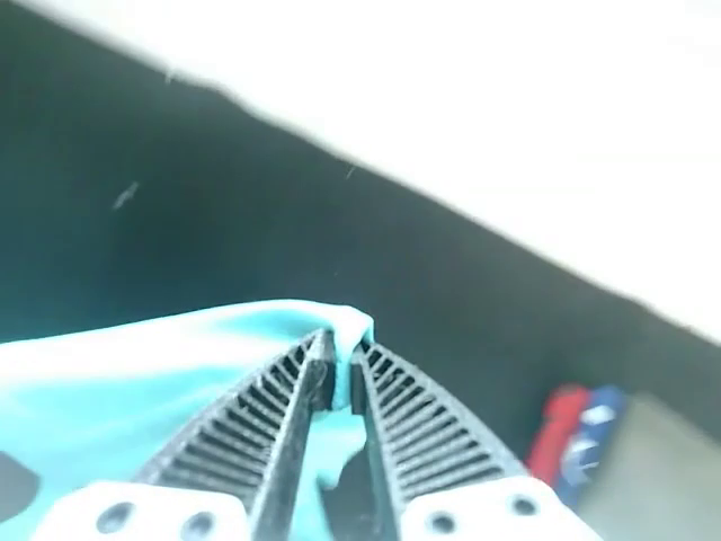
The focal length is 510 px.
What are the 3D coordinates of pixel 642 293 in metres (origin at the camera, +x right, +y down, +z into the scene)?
(0.235, 0.020, 0.453)

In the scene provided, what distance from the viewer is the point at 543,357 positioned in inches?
15.88

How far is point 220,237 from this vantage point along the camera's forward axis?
400 mm

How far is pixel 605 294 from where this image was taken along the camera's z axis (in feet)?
1.460

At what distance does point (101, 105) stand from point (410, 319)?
298 millimetres

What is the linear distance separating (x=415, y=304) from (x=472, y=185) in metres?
0.131

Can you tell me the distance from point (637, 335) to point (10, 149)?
52.2cm

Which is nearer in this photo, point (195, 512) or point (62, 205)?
point (195, 512)

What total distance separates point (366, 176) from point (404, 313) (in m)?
0.136

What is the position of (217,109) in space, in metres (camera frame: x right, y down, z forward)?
(-0.133, -0.134, 0.425)

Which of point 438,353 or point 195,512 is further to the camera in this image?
point 438,353

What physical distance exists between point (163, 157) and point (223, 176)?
0.158 feet

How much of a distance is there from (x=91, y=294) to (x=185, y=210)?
93mm

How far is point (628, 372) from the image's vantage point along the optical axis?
41.2 cm

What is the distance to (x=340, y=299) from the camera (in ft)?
1.292

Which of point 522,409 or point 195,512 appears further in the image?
point 522,409

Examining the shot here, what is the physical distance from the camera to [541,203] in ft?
1.509

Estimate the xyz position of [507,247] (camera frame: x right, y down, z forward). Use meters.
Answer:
(0.115, -0.021, 0.450)

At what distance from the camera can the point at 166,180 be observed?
0.408 m

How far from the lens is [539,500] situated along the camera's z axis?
0.255 feet

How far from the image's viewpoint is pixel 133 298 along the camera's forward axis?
1.191ft
